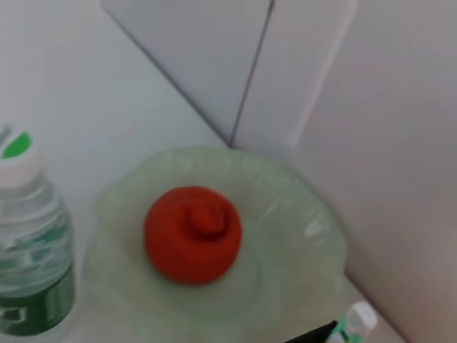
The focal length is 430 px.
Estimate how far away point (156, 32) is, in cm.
59.4
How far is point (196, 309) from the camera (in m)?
0.36
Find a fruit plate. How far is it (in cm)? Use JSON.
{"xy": [300, 286], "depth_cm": 39.8}
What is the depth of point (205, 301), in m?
0.37
